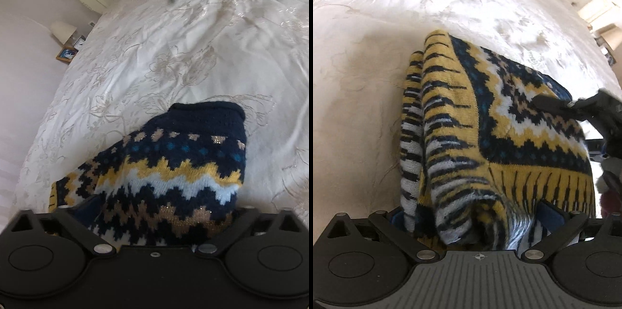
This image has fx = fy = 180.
The picture puts the white bedspread seen at (346, 105) at a depth of 10.6 centimetres.
The picture puts the surface at (557, 251) at a depth of 6.0 centimetres.
The picture puts the surface at (567, 58) at a depth of 38.3 centimetres.
The picture puts the surface at (412, 137) at a depth of 11.5 centimetres.
The picture puts the surface at (591, 252) at a depth of 5.2 centimetres.
The picture puts the surface at (564, 250) at a depth of 5.7 centimetres.
